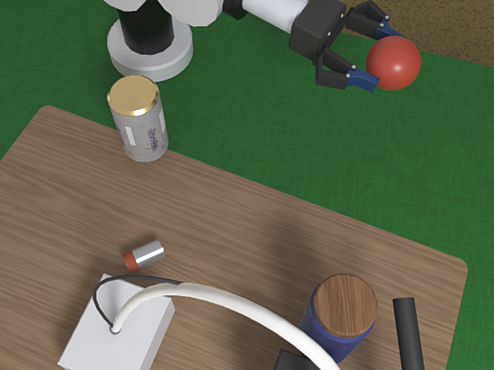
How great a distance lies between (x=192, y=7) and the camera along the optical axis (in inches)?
27.11

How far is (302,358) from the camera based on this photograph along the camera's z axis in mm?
528

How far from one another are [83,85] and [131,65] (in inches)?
3.43

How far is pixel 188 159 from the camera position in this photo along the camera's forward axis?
0.782 metres

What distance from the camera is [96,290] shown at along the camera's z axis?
0.472 m

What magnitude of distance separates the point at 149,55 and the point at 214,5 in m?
0.200

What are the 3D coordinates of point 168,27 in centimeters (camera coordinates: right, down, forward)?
(-11.8, -23.8, 80.9)

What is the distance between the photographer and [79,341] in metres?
0.599

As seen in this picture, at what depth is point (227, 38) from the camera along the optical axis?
0.898 meters

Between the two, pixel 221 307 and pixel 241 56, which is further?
pixel 241 56

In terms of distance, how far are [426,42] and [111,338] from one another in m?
1.520

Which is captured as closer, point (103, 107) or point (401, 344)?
point (401, 344)

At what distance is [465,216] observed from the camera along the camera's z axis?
2.456 feet

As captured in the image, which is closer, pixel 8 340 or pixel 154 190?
pixel 8 340

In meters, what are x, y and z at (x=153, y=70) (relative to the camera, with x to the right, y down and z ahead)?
(-0.142, -0.176, 0.822)

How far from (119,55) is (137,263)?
339 millimetres

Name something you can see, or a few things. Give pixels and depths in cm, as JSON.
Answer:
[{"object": "jar", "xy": [340, 314], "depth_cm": 52.3}]

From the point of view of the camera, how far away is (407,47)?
0.625m
